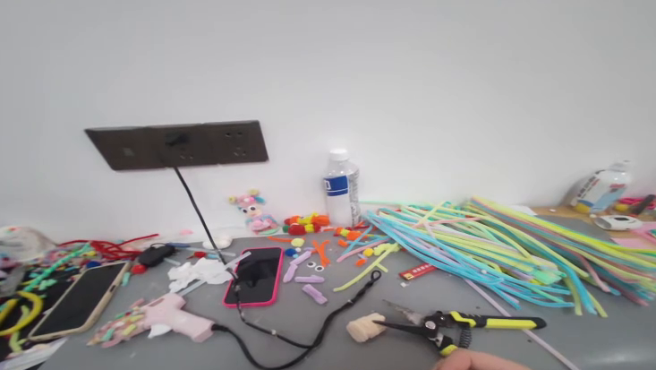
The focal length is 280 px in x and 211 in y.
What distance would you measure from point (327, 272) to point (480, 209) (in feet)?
1.100

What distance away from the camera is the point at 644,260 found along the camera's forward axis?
0.318 meters

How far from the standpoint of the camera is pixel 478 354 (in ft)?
0.590

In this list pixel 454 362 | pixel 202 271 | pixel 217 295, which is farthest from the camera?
pixel 202 271

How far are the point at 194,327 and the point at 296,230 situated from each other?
272mm

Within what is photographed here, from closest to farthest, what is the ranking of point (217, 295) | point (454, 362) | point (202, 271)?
point (454, 362) → point (217, 295) → point (202, 271)

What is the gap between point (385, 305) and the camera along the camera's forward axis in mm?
325

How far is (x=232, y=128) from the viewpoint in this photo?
0.464 metres

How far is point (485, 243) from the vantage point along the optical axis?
1.337 ft

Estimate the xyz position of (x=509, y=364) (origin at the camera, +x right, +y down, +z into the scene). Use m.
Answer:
(0.135, 0.175, 0.172)

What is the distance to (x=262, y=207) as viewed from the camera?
21.53 inches

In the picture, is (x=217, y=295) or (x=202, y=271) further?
(x=202, y=271)

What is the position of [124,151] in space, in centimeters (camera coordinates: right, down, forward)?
(-31.5, -6.4, 46.4)

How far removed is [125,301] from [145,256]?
11.6cm

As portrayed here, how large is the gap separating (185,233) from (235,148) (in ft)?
0.926

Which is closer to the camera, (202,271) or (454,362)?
(454,362)

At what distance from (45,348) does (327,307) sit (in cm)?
37.8

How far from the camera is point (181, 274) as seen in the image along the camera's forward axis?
0.417m

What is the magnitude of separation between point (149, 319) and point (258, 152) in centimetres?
35.9

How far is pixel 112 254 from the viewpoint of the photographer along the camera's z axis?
520 millimetres

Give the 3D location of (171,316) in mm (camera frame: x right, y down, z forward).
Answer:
(-204, 225, 326)

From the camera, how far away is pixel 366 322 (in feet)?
0.969
